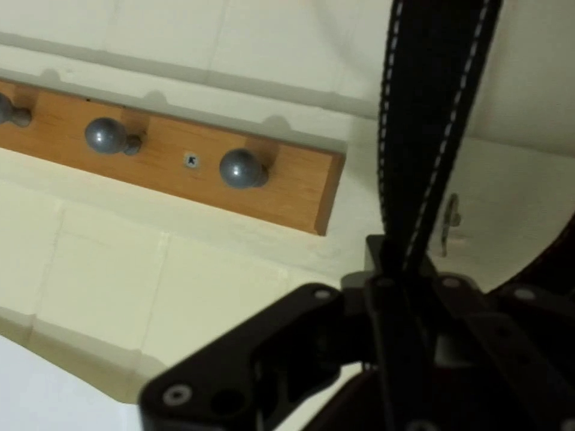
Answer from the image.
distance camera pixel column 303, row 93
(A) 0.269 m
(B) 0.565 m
A
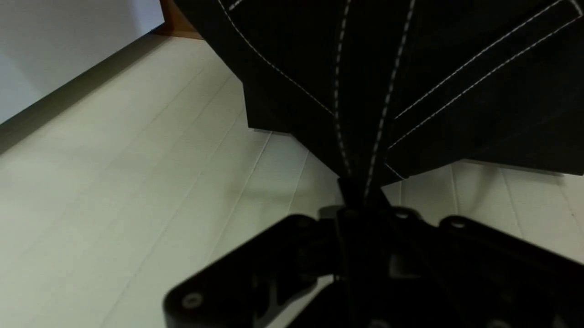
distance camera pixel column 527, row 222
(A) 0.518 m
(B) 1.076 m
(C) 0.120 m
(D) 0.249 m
A
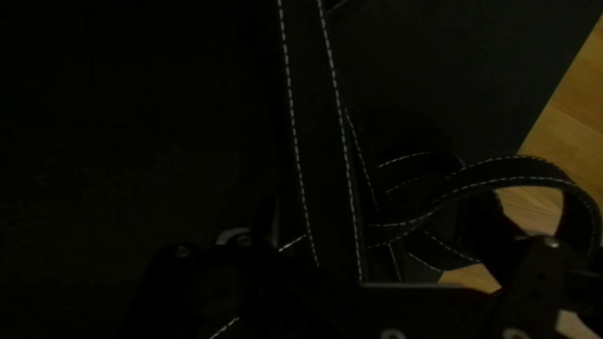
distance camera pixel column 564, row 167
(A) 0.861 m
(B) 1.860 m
A
